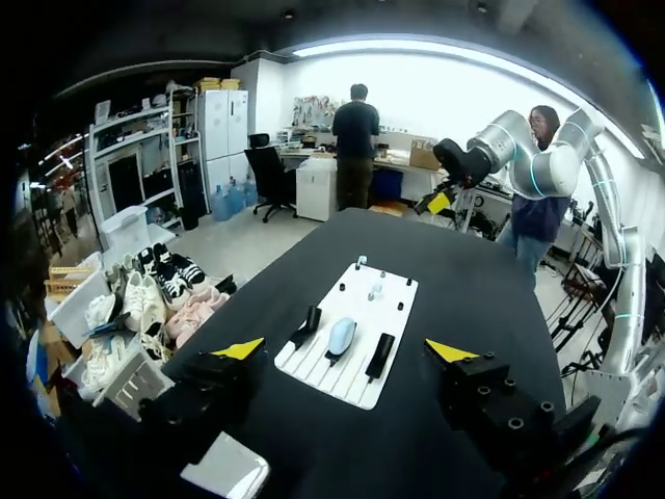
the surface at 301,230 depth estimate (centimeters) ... 239
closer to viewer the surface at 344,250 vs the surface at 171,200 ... surface at 344,250
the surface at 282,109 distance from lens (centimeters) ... 311
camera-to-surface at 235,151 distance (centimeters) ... 276
